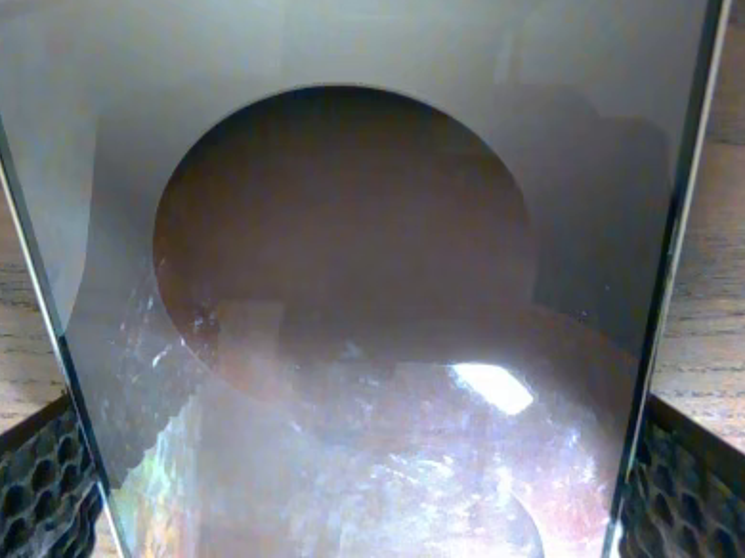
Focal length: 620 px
Move the jaws to point at the phone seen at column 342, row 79: how far each way in centimetres?
Answer:
Right: 0.1 cm; up: 5.5 cm
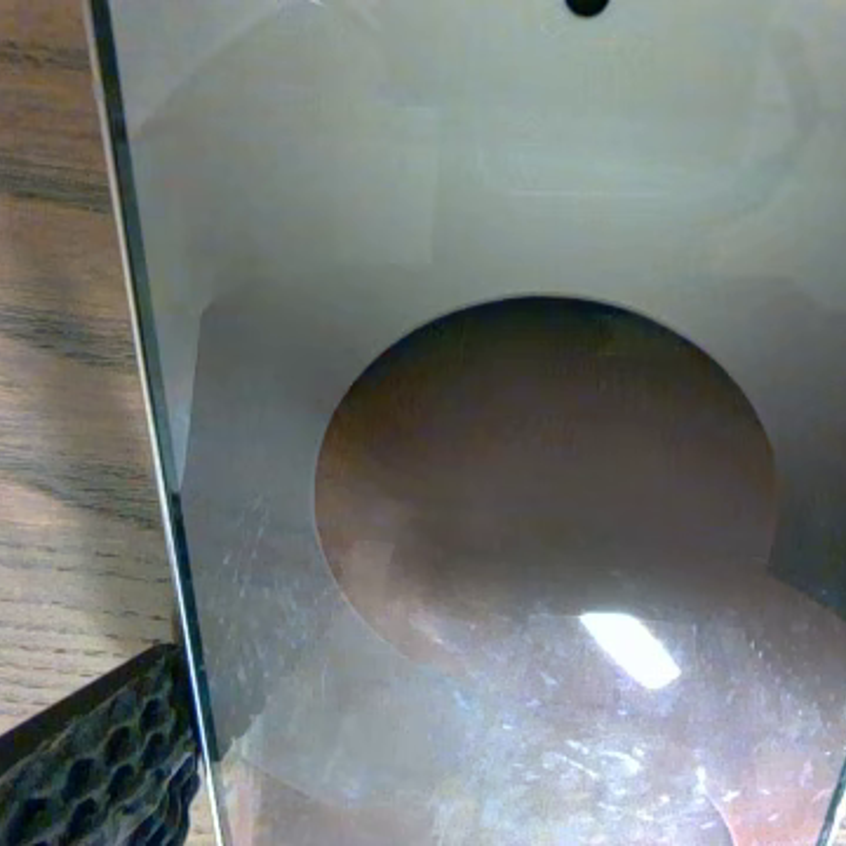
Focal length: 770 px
Move the jaws to point at the phone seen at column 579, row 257: how far each way in centimetres?
Answer:
Right: 0.7 cm; up: 5.6 cm
